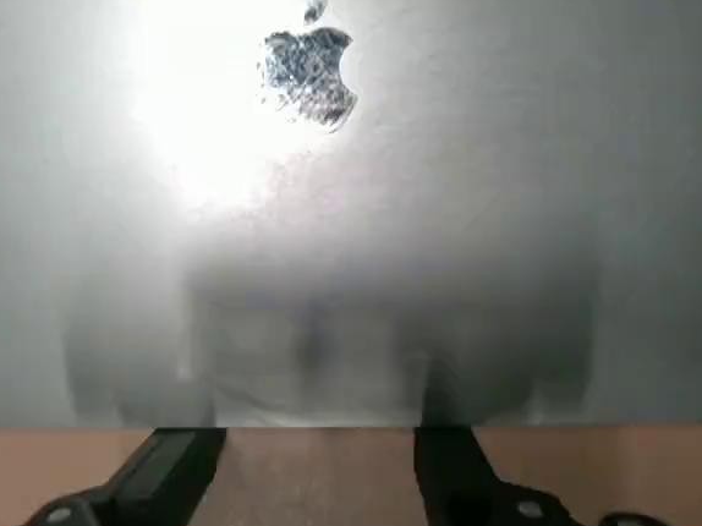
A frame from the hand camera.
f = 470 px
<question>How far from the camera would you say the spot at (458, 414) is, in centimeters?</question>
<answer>12.9</answer>
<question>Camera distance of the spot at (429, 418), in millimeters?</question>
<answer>129</answer>
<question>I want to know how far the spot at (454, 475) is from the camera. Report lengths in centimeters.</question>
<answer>10.3</answer>
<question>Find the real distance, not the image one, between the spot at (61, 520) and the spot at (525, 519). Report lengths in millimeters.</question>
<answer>84</answer>
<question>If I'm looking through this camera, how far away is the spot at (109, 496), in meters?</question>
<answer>0.092</answer>
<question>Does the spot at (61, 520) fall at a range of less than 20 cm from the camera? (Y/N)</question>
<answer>Y</answer>
